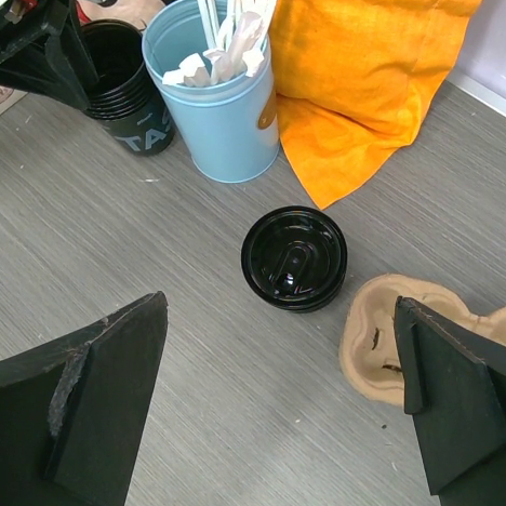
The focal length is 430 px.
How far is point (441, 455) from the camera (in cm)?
10.4
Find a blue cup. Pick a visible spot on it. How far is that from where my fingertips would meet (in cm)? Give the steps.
Where the fingertips would meet: at (277, 307), depth ≈ 14.9 cm
Blue cup: at (225, 121), depth ≈ 37.7 cm
Forward = object depth - fingertip depth = 37.7 - 14.9 = 22.8 cm
Right of the fingertips ≈ -5.1 cm
Down from the fingertips ≈ -13.8 cm
Total distance = √(forward² + right² + down²) = √(22.8² + (-5.1)² + (-13.8)²) = 27.1 cm
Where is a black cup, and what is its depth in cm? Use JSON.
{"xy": [127, 104], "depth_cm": 39.0}
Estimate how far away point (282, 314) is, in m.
0.43
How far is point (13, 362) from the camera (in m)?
0.09
